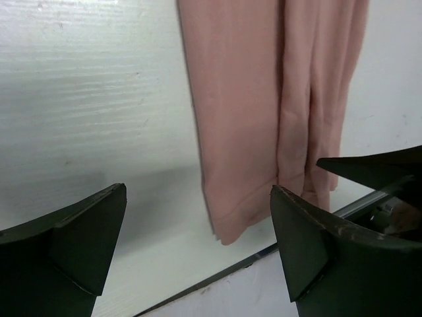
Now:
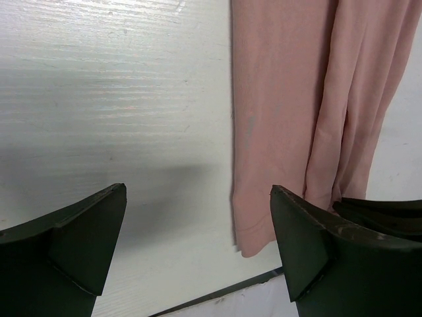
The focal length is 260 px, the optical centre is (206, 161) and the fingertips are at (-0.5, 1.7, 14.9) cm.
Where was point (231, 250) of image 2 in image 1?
[211, 239]
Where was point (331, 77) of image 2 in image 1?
[289, 56]
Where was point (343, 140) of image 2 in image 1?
[310, 118]
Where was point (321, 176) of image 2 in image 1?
[292, 157]
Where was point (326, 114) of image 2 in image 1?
[289, 93]
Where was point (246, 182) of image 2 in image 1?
[215, 170]
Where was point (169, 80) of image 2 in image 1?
[119, 74]
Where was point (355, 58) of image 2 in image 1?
[311, 35]
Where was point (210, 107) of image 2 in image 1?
[167, 98]
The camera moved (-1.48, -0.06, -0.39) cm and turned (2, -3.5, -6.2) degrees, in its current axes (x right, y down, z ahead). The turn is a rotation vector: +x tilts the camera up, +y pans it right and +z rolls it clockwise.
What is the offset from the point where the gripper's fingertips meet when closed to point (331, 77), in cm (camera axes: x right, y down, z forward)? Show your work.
Match in image 1: (289, 56)
Lens distortion: small
Corrected for the turn = (289, 56) rotated by (-2, 3.5, 6.2) degrees = (316, 75)
Shift in x = 316 - 331 = -15 px
Pixels from centre = 316 - 206 = 110 px
Depth = (focal length · move right - pixels from centre · move ahead) / shift = (260 · (-1.48) - 110 · (-0.39)) / (-15) = (-384.8 - (-42.9)) / (-15) = -341.9 / (-15) = 22.8 cm
Right of the camera = (x - centre x) · depth / focal length = (331 - 206) · 22.8 / 260 = 11.0 cm
Down from the camera = (y - centre y) · depth / focal length = (77 - 161) · 22.8 / 260 = -7.4 cm
From the fingertips = (right, down, depth) - fingertips = (11.0, -7.4, 22.8) - (-0.5, 1.7, 14.9) = (11.5, -9.1, 7.9) cm
Between the fingers? no
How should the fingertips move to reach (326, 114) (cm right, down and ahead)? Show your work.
Match in image 1: (289, 93)
Lens distortion: small, but the shift is too small to rely on once the turn is undone
Estimated depth ≈ 24.1 cm
Right of the camera ≈ 11.3 cm
Down from the camera ≈ -4.3 cm
From the fingertips = (right, down, depth) - fingertips = (11.3, -4.3, 24.1) - (-0.5, 1.7, 14.9) = (11.8, -6.0, 9.2) cm
Between the fingers? no
